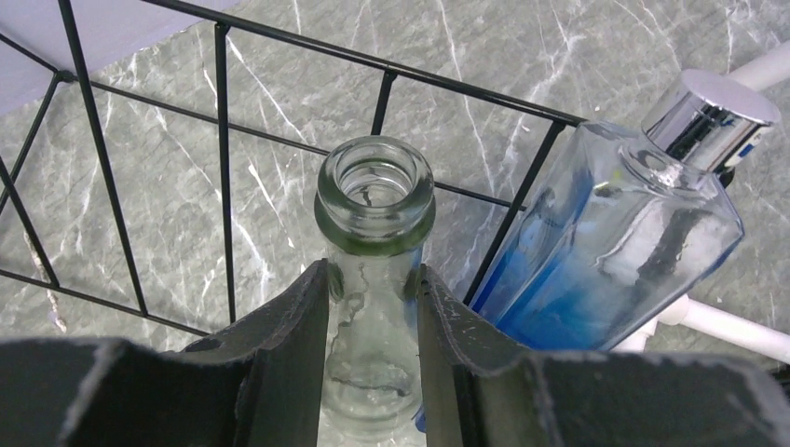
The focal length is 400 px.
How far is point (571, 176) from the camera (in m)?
0.168
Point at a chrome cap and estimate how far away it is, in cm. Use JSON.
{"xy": [712, 116], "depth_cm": 13.0}
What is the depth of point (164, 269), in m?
0.382
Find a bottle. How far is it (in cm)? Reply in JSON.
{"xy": [629, 228], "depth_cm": 15.3}
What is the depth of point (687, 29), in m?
0.417
